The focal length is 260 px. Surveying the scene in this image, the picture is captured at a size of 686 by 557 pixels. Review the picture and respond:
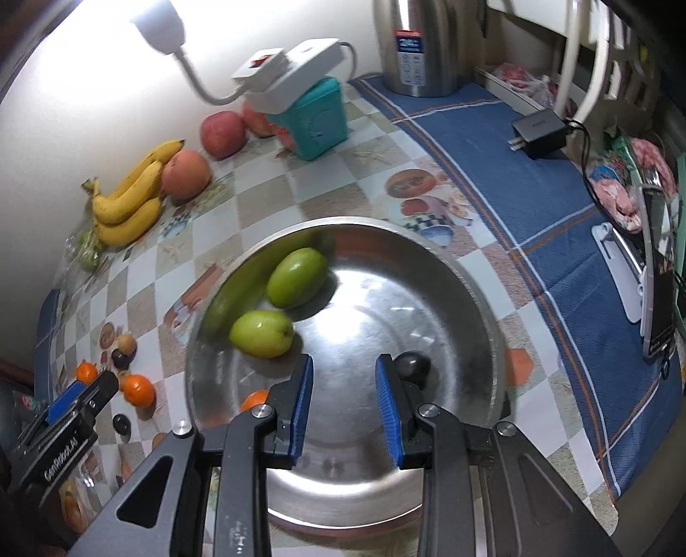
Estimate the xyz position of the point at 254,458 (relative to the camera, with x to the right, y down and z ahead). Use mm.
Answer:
(-23, 43, 56)

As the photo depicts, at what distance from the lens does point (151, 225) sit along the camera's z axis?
1.053ft

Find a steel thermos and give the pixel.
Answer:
(418, 46)

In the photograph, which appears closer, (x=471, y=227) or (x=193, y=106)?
(x=471, y=227)

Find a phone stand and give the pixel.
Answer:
[656, 274]

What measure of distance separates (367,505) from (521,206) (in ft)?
0.964

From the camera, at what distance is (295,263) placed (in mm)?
194

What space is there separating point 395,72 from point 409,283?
345mm

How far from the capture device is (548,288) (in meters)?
0.177

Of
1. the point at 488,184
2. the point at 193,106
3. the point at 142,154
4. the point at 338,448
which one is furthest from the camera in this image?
the point at 142,154

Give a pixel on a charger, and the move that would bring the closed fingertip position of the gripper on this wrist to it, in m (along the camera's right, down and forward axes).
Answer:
(538, 130), offset (0.229, -0.228, 0.067)

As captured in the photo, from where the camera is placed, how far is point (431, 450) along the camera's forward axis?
0.062m

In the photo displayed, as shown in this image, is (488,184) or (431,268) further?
(488,184)

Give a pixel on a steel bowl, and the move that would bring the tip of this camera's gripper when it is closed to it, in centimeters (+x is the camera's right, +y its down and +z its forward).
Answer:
(476, 291), offset (8.9, -3.8, 3.1)

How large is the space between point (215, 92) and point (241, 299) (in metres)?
0.352

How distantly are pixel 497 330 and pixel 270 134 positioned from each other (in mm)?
374

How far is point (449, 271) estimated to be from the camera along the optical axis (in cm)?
17.1

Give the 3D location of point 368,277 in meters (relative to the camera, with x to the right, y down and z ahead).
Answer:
(0.022, -0.014, 0.214)

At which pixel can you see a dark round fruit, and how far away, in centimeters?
[412, 364], 16.2 centimeters

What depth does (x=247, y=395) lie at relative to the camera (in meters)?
0.199

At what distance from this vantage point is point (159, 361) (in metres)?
0.230

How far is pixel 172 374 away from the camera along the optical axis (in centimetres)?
22.2
